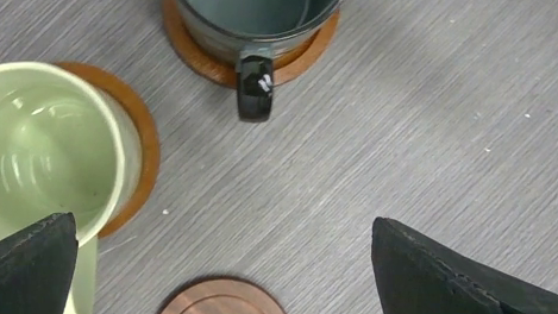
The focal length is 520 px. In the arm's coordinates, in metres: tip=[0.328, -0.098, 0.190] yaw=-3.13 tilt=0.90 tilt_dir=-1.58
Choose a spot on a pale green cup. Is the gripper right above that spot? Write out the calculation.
Pale green cup: pixel (32, 137)
Going straight down, the gripper lands at: (219, 199)
Error right in the image ≈ -0.112 m
Error up in the image ≈ 0.037 m
Image right, in the arm's axes = (cos(yaw), sin(yaw)) = (cos(-3.13), sin(-3.13)) = (-1.000, -0.012)
Image up, in the arm's axes = (-sin(yaw), cos(yaw)) = (0.012, -1.000)
Move = error right × image right + error up × image up = -0.112 × (-1.000, -0.012) + 0.037 × (0.012, -1.000) = (0.112, -0.036) m
New position = tip + move = (0.328, -0.098) + (0.112, -0.036) = (0.440, -0.134) m
Length of the move = √(0.112² + (-0.036)²) = 0.118 m
Lined up (within 0.02 m)? 0.118 ≥ 0.02, so no
